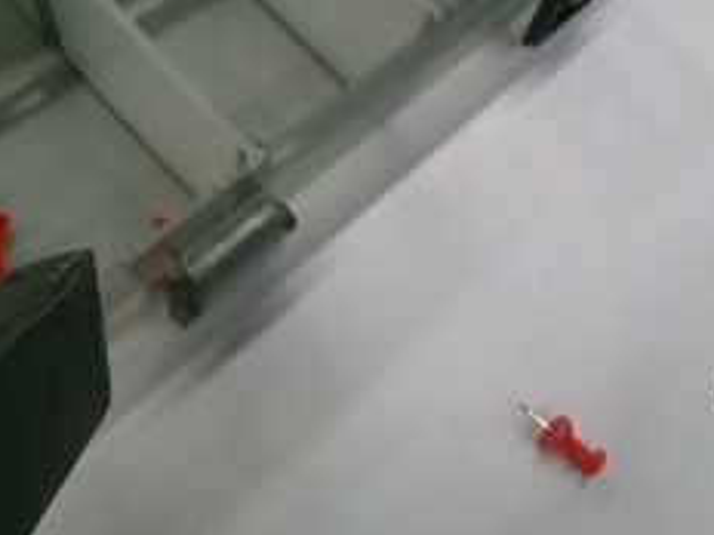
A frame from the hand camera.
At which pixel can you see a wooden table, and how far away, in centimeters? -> No wooden table in view.
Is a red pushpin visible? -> Yes.
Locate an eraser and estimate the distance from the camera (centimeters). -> No eraser in this image.
